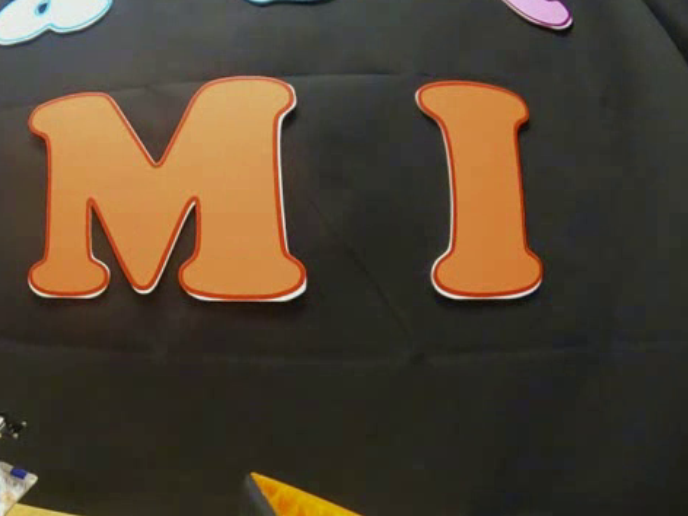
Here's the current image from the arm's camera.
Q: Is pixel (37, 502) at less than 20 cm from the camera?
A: Nope.
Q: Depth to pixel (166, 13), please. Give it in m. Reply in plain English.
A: The camera sees pixel (166, 13) at a depth of 0.548 m.
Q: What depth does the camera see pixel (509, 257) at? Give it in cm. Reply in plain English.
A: The depth of pixel (509, 257) is 55.6 cm.
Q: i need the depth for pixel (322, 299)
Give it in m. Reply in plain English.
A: Relative to the camera, pixel (322, 299) sits at a depth of 0.538 m.
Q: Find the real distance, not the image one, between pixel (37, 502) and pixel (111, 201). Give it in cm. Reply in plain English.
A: The actual distance between pixel (37, 502) and pixel (111, 201) is close to 53.2 cm.
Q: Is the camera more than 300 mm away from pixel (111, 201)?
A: Yep.
